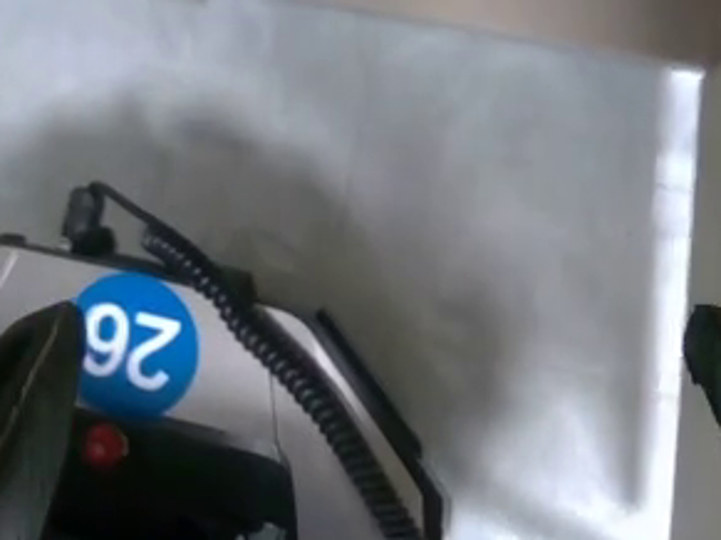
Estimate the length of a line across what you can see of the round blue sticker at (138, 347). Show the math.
Actual size ≈ 9.7 cm
Edges: (136, 273), (140, 416)
Size in pixels = √((140 − 136)² + (416 − 273)²) = 143 px
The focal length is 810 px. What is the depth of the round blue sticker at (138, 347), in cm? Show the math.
Distance = focal length × actual size / size in pixels = 810 × 9.7 / 143 = 54.9 cm
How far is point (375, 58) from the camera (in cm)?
74.4
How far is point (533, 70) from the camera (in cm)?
72.5
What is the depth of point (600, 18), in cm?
57.5
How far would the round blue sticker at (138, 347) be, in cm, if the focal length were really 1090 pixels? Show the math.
Distance = focal length × actual size / size in pixels = 1090 × 9.7 / 143 = 73.9 cm
